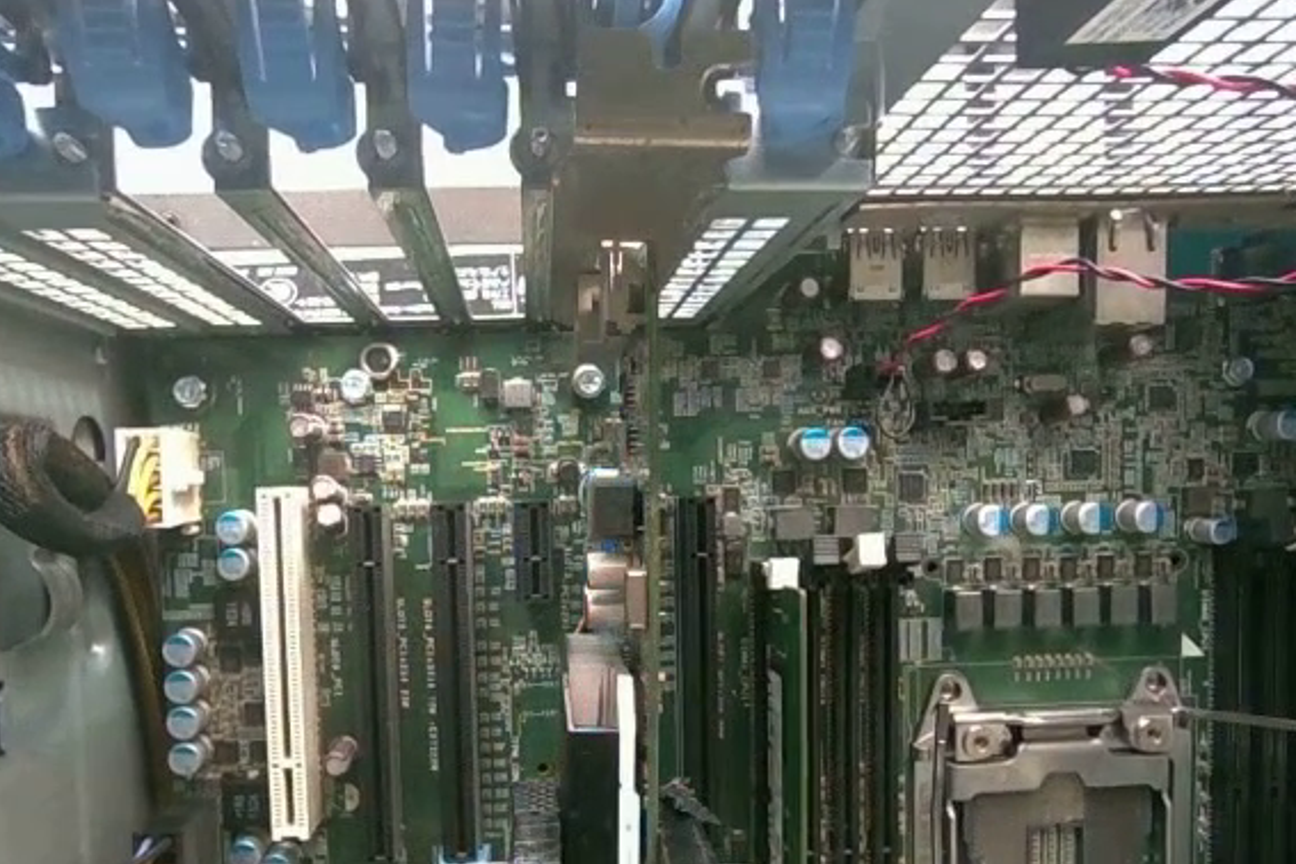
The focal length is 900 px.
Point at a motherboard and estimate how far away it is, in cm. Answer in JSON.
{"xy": [933, 556], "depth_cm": 23.3}
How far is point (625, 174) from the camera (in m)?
0.120
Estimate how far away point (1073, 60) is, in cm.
10.1
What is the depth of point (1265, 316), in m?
0.233
